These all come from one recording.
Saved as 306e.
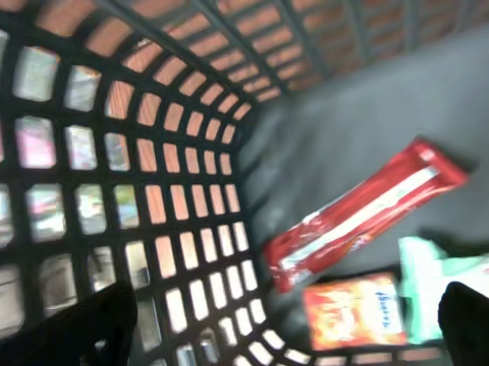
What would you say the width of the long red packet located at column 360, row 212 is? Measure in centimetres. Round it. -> about 4 cm
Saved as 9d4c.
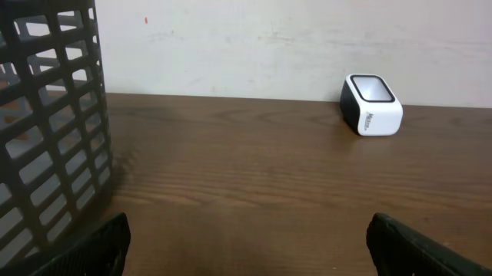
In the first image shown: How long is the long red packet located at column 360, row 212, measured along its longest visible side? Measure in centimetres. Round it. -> about 17 cm
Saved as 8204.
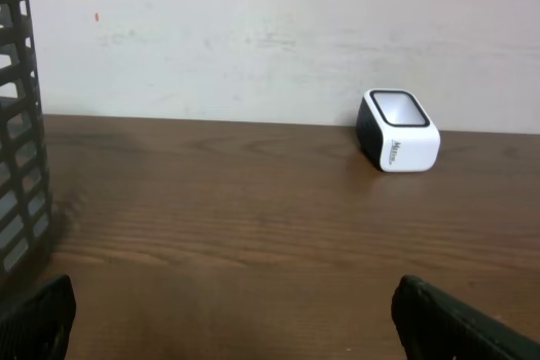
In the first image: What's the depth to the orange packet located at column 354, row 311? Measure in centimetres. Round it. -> about 26 cm
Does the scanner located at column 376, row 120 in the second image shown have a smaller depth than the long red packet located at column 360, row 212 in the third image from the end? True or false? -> false
